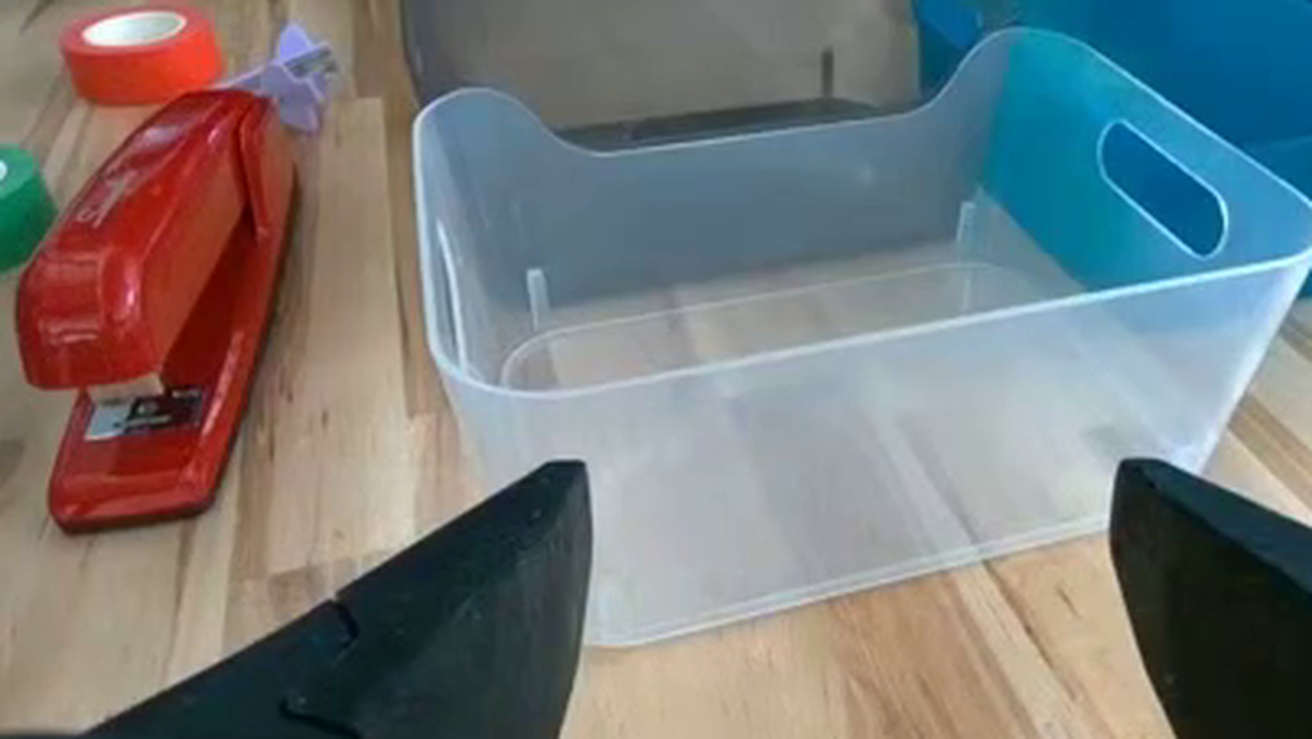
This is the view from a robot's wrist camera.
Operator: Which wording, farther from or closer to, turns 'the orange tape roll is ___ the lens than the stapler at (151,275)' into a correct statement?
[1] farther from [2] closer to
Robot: [1] farther from
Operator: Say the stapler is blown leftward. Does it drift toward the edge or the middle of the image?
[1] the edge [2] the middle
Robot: [1] the edge
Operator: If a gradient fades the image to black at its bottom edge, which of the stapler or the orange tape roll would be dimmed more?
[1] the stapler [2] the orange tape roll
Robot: [1] the stapler
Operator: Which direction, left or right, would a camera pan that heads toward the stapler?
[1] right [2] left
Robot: [2] left
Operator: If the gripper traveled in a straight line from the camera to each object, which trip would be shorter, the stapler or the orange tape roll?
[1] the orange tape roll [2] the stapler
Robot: [2] the stapler
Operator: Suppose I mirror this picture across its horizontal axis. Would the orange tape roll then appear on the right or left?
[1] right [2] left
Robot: [2] left
